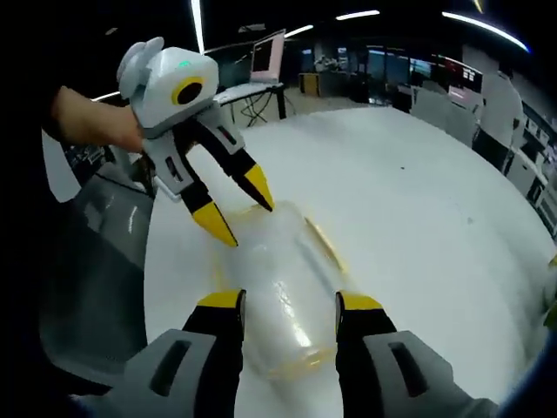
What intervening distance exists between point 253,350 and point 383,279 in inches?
7.20

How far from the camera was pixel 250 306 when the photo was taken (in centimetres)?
20.4

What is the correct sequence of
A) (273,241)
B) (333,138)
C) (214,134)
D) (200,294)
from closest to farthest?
(214,134), (200,294), (273,241), (333,138)

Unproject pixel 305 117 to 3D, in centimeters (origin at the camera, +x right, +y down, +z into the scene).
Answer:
(8.2, -38.9, 68.4)

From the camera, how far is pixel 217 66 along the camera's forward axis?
10.5 cm

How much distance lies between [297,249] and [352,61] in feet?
17.458

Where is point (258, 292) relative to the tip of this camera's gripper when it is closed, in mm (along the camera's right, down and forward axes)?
(-45, 46, 89)

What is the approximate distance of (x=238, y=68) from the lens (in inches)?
154.00

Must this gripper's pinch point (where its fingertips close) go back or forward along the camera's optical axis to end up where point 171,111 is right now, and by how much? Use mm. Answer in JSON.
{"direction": "back", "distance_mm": 20}

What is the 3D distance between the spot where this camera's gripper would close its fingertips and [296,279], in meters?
0.103

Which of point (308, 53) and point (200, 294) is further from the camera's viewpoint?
point (308, 53)

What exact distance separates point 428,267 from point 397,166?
0.269 metres

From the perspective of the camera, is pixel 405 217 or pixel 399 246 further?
pixel 405 217

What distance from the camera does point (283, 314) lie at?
0.194 metres

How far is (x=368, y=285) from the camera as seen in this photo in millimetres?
206

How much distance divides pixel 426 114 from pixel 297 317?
1333 mm

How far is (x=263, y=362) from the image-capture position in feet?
0.502

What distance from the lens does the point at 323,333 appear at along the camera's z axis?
0.564 ft

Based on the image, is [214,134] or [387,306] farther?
[387,306]

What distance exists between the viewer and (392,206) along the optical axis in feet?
0.964

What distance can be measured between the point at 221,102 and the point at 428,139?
77.8cm

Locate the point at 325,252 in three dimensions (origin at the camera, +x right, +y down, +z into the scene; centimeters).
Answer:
(5.5, 5.5, 24.9)

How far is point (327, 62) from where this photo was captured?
3.693 m

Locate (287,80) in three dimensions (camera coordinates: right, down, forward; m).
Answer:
(0.050, -3.871, 4.446)

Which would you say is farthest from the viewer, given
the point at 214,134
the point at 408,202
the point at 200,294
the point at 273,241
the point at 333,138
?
the point at 333,138

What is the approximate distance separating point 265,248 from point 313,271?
0.253ft

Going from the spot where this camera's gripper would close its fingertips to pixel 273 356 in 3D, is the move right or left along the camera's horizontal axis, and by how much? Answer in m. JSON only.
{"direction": "left", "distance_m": 0.025}
